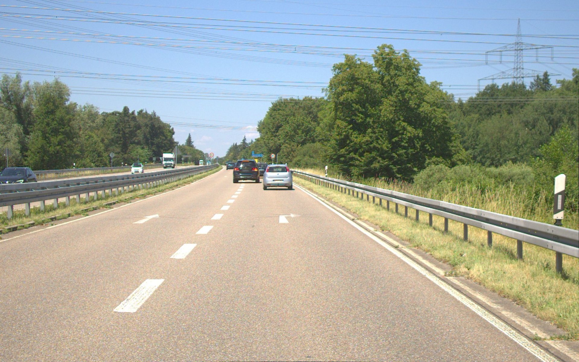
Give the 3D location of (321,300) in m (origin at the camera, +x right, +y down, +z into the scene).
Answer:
(0.38, 1.36, 11.54)

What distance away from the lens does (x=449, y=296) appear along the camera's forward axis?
1185 cm

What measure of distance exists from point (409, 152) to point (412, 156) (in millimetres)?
561

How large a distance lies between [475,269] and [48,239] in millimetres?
9743

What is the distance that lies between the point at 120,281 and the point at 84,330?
3901mm

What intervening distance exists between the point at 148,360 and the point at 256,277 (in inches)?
232

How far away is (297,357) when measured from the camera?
8.19 metres

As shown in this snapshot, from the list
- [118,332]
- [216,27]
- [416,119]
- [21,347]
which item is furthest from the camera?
[416,119]

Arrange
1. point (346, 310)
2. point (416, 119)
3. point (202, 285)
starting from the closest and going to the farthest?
point (346, 310) → point (202, 285) → point (416, 119)

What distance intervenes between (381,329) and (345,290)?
9.89 ft

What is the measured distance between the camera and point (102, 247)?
18506 millimetres

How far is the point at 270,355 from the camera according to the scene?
8.14 meters

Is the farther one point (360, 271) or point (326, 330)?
point (360, 271)

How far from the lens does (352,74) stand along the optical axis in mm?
78976

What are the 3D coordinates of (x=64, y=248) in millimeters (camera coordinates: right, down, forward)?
(-3971, 1250, 18413)

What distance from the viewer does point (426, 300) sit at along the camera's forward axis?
11.6 m

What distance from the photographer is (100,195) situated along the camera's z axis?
1555 inches

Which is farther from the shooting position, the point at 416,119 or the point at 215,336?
the point at 416,119

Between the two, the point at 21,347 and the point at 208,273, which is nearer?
the point at 21,347

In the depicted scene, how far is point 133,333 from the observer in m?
9.26

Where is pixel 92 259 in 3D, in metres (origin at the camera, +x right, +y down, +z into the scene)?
(-3.08, 1.29, 16.36)

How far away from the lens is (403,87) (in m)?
77.8

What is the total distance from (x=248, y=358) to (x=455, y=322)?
2.64 meters
